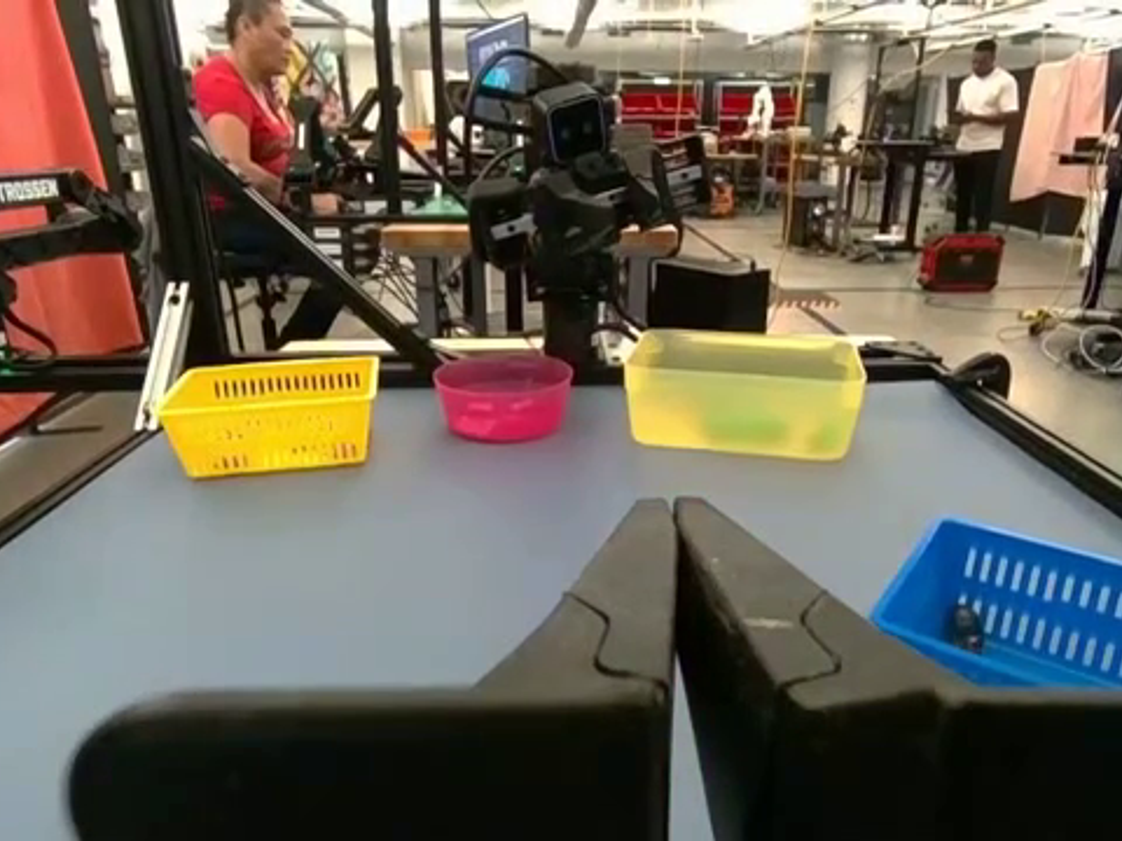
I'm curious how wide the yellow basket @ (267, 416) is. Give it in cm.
13.8 cm

